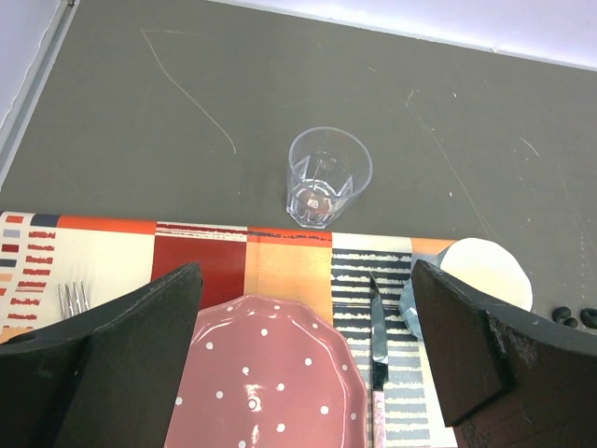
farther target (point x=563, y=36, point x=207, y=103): point x=563, y=36
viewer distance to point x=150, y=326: 4.0 inches
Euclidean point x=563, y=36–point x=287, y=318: 27.3 inches
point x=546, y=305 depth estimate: 17.0 inches
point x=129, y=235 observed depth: 14.4 inches
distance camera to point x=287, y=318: 14.0 inches
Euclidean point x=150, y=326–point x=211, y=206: 12.4 inches
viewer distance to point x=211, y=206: 16.0 inches
